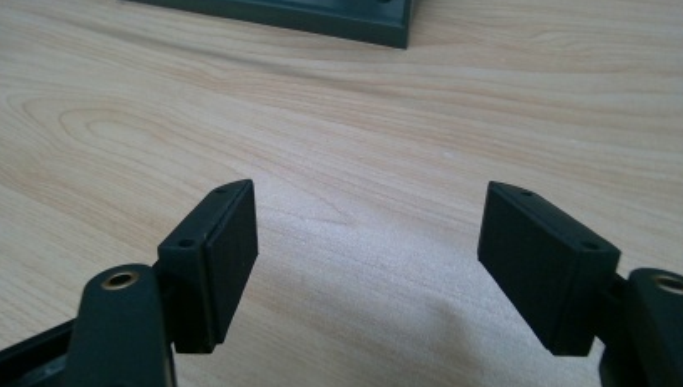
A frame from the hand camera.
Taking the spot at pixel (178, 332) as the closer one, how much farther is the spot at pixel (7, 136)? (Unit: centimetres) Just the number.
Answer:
11.7
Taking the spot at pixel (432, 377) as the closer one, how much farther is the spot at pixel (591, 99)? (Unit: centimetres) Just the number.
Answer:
6.6
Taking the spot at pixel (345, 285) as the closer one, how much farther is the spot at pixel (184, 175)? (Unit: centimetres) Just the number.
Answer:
3.6
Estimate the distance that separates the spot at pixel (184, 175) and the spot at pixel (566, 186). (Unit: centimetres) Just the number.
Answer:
16.0
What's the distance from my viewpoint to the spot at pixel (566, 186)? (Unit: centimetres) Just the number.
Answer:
14.4
